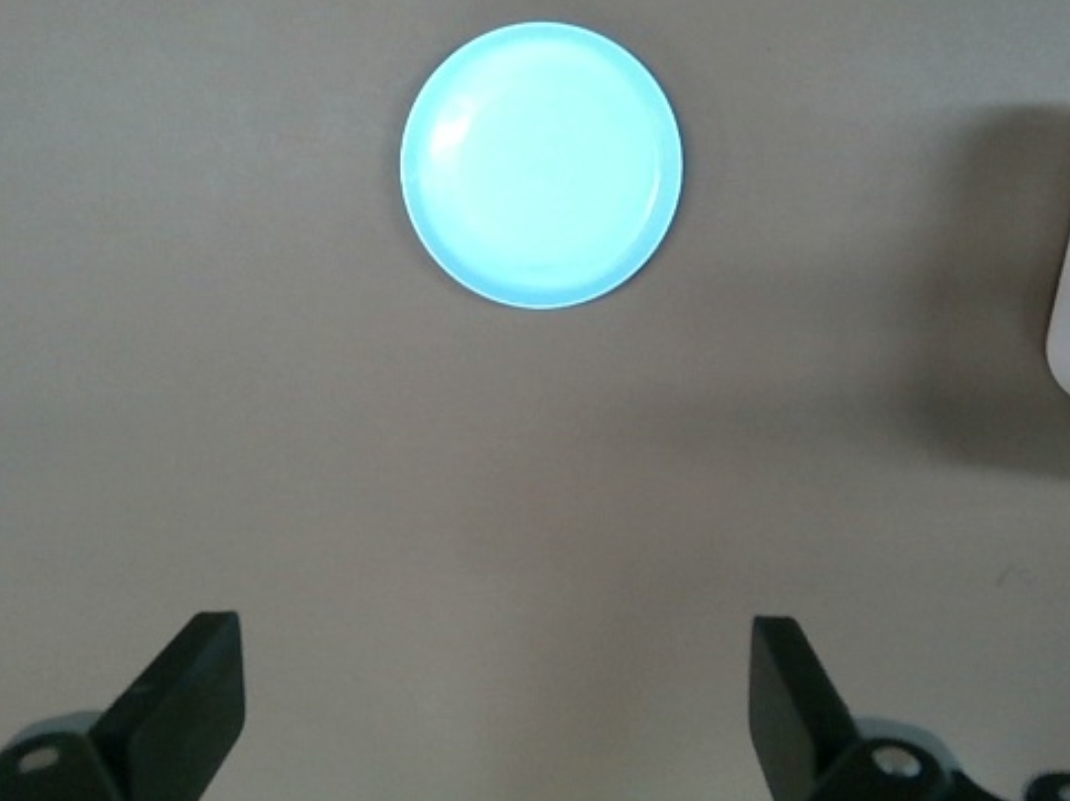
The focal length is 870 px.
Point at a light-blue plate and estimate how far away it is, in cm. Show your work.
Pixel: (539, 156)
Edges: (541, 23), (541, 308)
Size in pixels = 308 - 23 = 285 px
Real size: about 18.6 cm
Depth = focal length * real size / size in pixels = 870 * 18.6 / 285 = 56.8 cm
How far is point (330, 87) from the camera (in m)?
0.578
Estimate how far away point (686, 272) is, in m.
0.599
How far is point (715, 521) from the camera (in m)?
0.630
